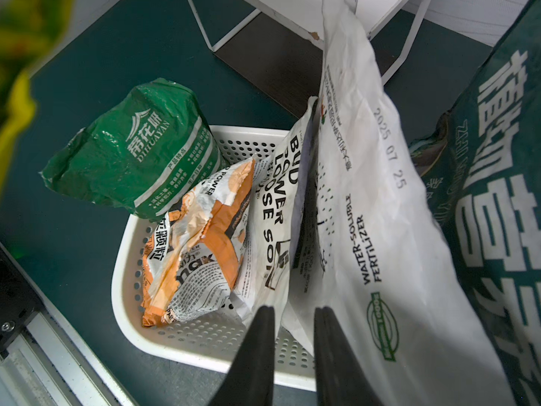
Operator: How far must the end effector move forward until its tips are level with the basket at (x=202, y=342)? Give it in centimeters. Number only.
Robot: 10.1
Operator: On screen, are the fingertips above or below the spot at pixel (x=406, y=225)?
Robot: below
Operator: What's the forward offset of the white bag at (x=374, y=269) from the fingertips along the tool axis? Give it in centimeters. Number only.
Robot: 2.0
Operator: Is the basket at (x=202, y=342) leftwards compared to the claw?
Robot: yes
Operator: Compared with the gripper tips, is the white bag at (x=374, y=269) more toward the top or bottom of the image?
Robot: top
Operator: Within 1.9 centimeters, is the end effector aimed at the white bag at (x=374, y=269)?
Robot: no
